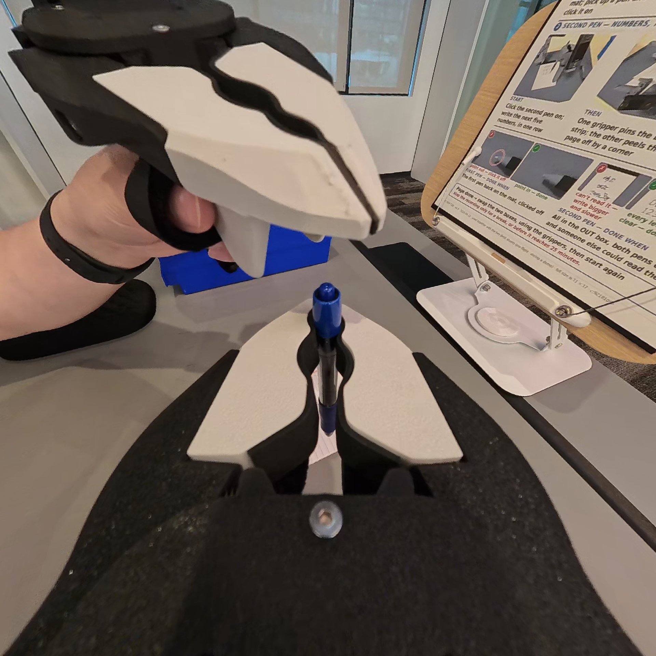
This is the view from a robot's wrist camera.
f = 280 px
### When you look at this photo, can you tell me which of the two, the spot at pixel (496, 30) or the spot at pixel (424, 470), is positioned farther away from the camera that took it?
the spot at pixel (496, 30)

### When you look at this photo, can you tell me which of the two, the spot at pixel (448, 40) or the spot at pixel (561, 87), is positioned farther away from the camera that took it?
the spot at pixel (448, 40)

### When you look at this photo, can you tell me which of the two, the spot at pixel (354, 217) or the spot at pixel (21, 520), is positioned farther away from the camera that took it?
the spot at pixel (21, 520)

